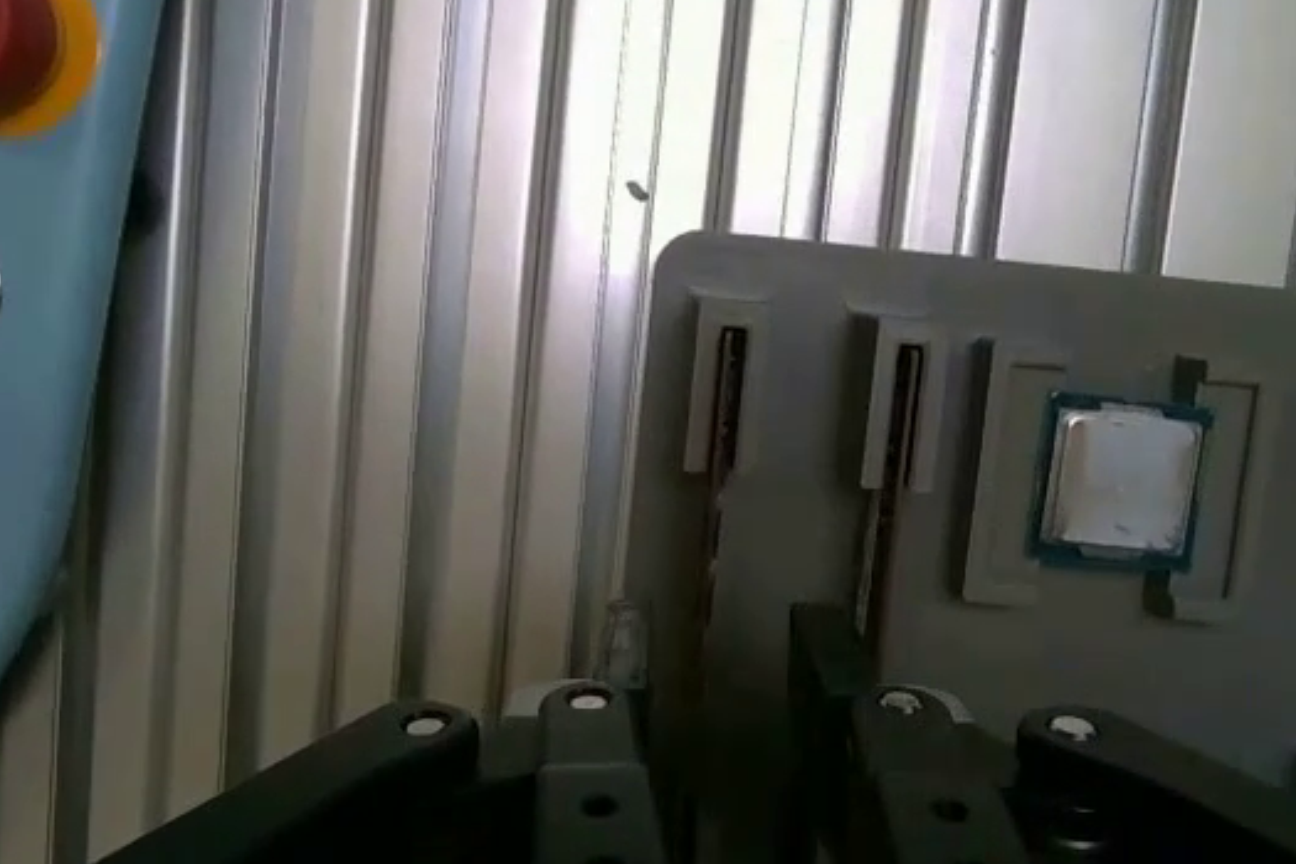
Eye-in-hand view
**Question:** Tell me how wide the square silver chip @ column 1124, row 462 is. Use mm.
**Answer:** It's about 32 millimetres across.

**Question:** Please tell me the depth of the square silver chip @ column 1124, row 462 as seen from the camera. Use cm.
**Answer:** It's about 20.8 centimetres away.

